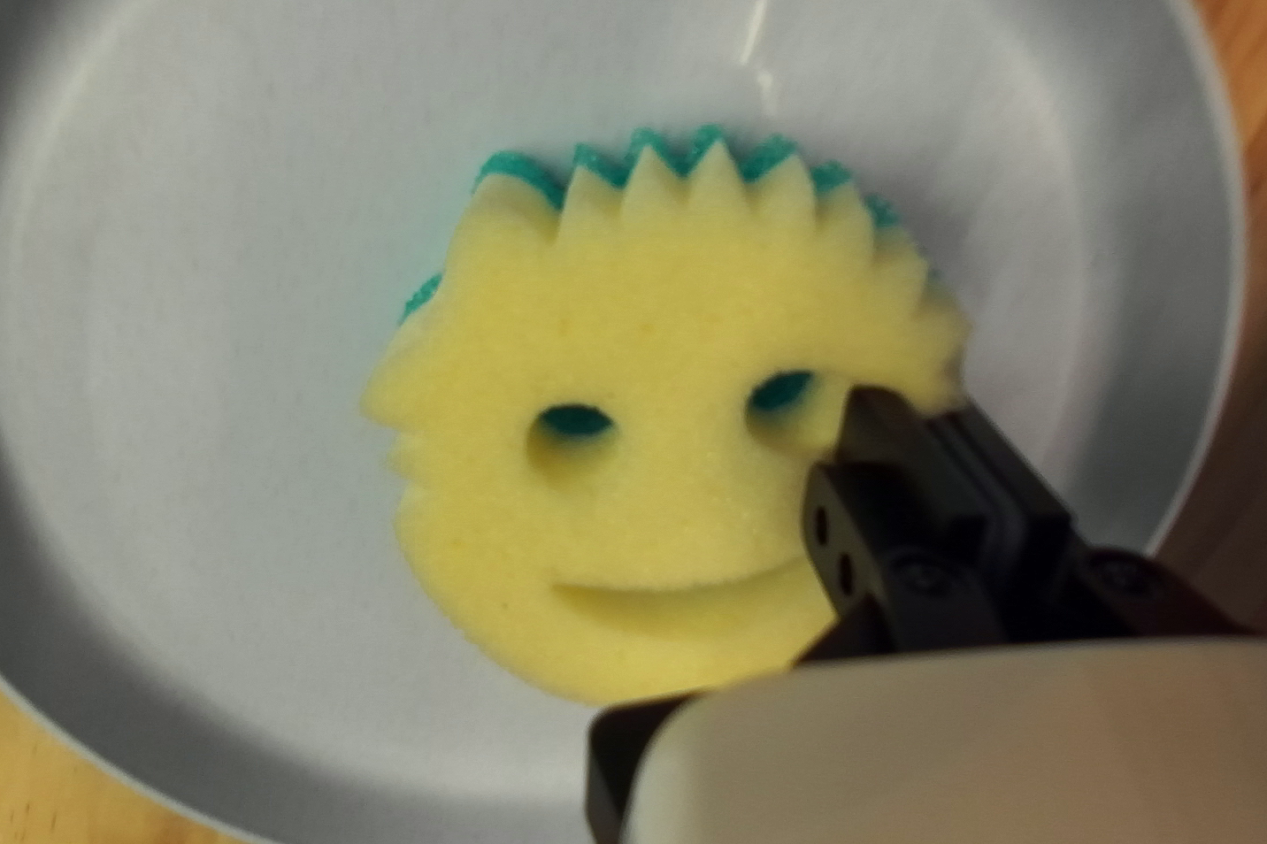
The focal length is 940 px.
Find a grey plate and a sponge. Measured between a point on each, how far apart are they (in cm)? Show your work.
Grey plate: at (145, 184), depth: about 16.6 cm
Sponge: at (652, 319), depth: about 14.3 cm
Gap in the image plane: about 9.1 cm
Depth gap = 16.6 - 14.3 = 2.3 cm
Straight-line distance = sqrt(gap in the image plane^2 + depth gap^2) = sqrt(9.1^2 + 2.3^2) = 9.4 cm
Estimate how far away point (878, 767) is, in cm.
7.0
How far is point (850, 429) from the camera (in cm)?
14.8
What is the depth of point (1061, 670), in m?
0.077
